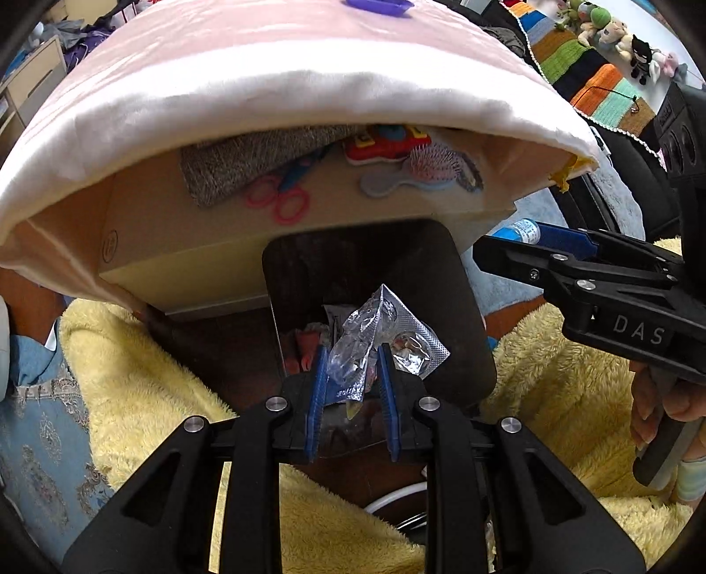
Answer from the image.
How far is the dark bin at pixel x=467, y=309 from the crumpled foil wrapper at pixel x=375, y=335?
6.3 inches
Which lies at the greater depth: the dark bin at pixel x=467, y=309 or the crumpled foil wrapper at pixel x=375, y=335?
the dark bin
distance from point x=460, y=155 to point x=151, y=434?
19.8 inches
how much behind point x=151, y=434 is point x=232, y=366
8.0 inches
Tell me which of point x=318, y=284 and point x=432, y=423 is more distant from the lens.
point x=318, y=284
Point x=122, y=265 closer than point x=460, y=155? Reply YES or NO.
YES
